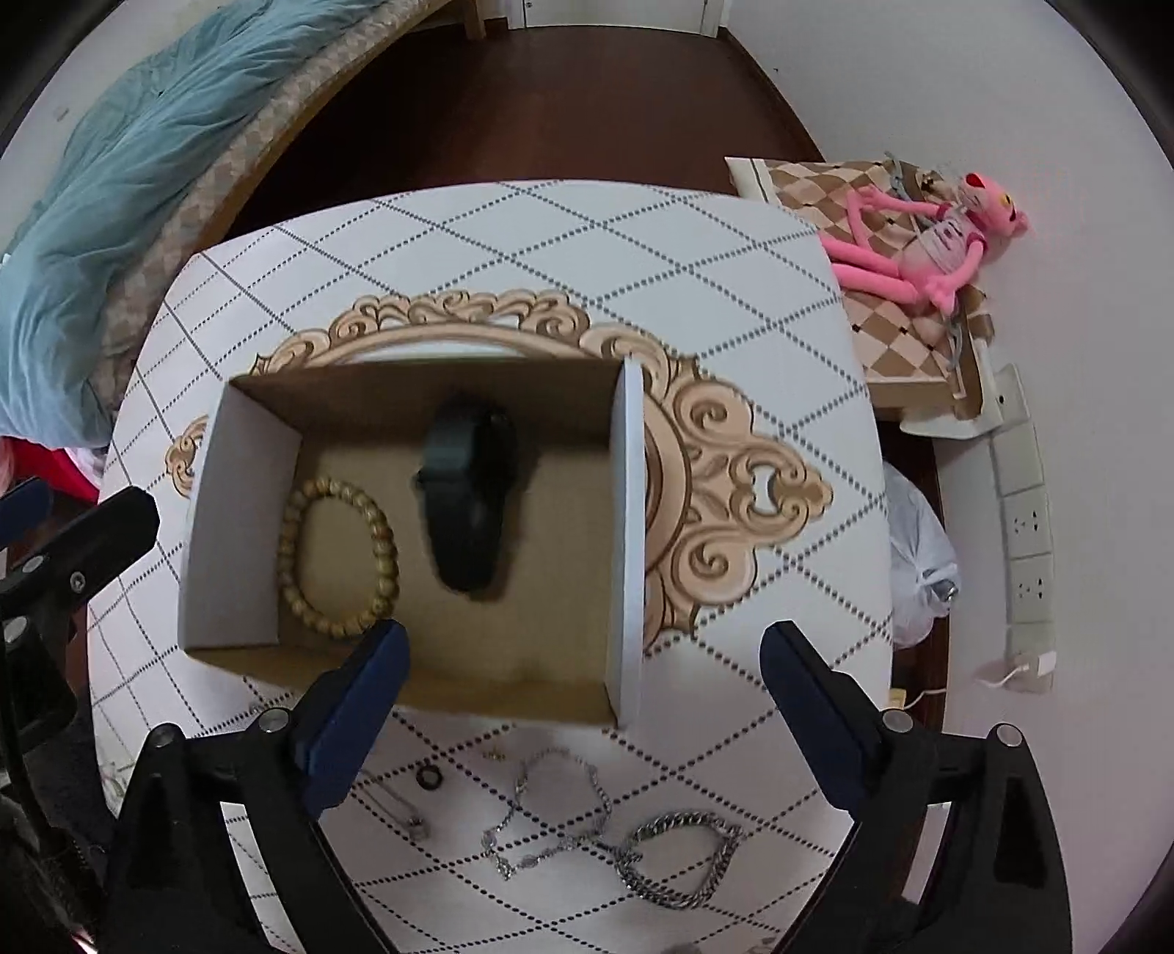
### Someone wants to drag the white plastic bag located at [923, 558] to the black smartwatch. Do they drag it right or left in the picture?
Left

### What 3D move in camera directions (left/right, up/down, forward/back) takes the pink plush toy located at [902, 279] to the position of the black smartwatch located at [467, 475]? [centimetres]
Left by 52.8 cm, then down by 32.4 cm, then back by 34.1 cm

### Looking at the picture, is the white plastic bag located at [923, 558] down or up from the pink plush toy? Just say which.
Down

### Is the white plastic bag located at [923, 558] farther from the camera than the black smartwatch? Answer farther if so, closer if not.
Farther

